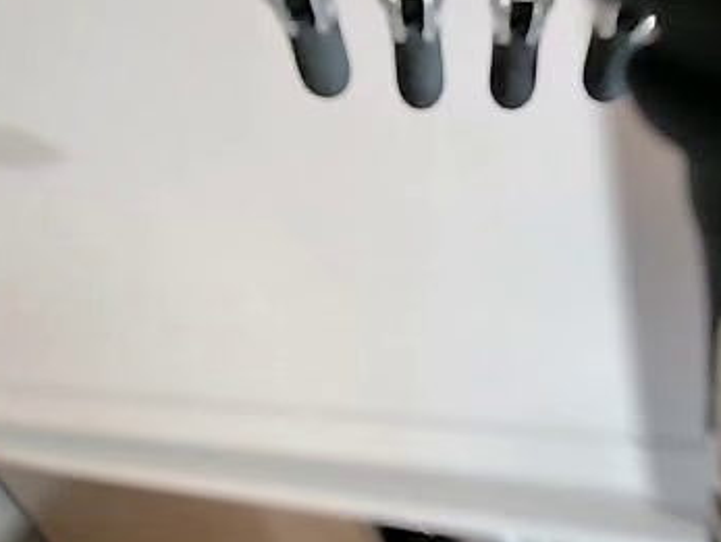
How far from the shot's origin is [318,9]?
5.83 inches

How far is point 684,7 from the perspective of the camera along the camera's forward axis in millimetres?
52

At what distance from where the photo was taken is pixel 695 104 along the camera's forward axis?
55mm

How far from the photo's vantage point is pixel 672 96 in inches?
2.27

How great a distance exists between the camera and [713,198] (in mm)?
57

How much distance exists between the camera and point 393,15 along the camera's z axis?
161 millimetres

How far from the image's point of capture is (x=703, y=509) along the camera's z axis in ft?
1.255
